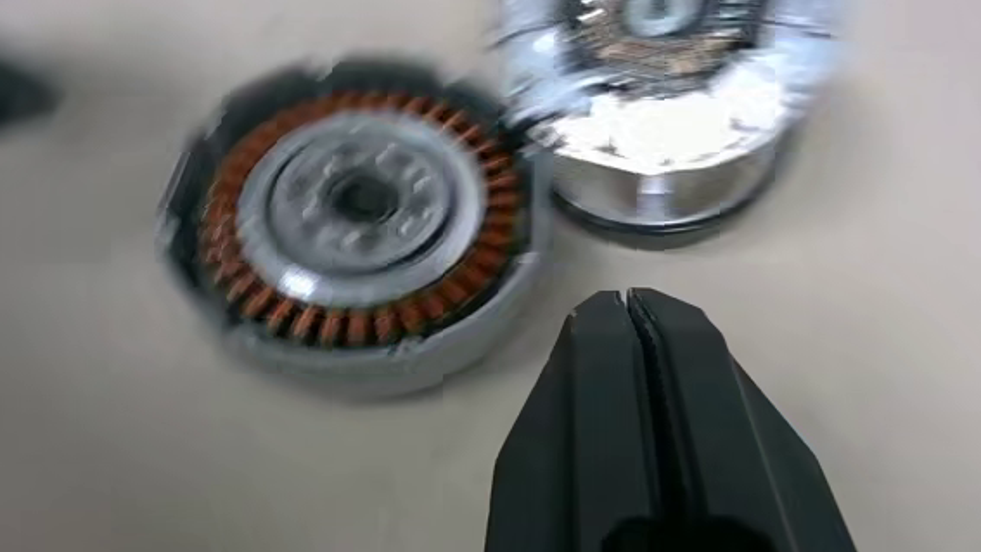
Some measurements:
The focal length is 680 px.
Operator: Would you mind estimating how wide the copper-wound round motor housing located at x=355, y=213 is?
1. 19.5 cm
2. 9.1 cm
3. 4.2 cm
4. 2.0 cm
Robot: 2
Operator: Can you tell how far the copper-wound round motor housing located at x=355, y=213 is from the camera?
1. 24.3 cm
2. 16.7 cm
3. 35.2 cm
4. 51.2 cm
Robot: 2
